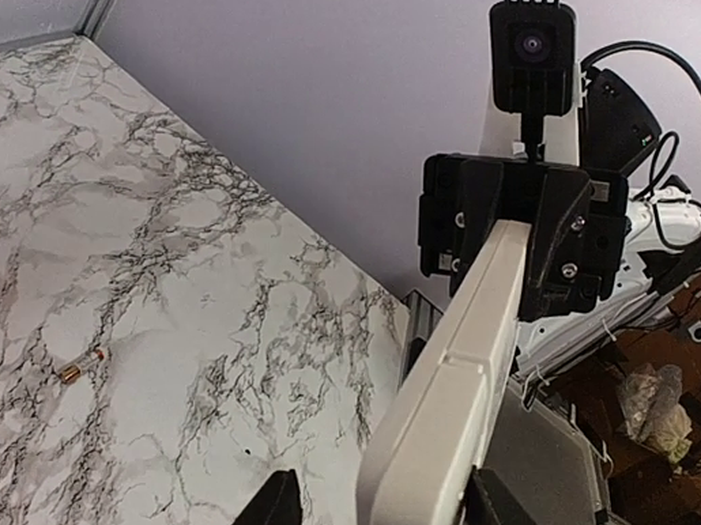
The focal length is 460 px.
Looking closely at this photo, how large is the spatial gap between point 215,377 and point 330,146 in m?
0.392

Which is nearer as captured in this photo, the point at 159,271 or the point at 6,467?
the point at 6,467

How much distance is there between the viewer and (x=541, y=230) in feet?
0.498

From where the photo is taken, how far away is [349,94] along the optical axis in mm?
628

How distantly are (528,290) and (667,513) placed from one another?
11.053 ft

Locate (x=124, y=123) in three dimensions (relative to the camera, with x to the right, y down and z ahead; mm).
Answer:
(-304, -184, 546)

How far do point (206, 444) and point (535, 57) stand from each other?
37.0 cm

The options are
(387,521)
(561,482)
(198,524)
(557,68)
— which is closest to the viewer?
(387,521)

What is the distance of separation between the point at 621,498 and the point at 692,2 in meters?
3.024

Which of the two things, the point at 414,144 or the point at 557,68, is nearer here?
the point at 557,68

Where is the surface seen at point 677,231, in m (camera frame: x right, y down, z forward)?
(0.318, -0.029, 0.369)

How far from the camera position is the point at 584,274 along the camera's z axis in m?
0.199

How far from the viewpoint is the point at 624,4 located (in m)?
0.481

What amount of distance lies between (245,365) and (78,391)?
17.5 centimetres

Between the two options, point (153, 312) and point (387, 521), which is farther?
point (153, 312)

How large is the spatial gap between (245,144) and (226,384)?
0.409 metres

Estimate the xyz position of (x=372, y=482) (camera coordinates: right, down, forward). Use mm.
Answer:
(3, 34, 66)

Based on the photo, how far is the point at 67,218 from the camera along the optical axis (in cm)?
40.3

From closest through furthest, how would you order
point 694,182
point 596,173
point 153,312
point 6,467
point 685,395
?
point 596,173
point 6,467
point 153,312
point 694,182
point 685,395

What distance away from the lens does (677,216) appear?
14.33 inches

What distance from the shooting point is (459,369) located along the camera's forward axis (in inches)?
3.35

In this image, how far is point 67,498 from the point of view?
255 mm

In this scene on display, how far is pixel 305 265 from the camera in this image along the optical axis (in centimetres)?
62.3
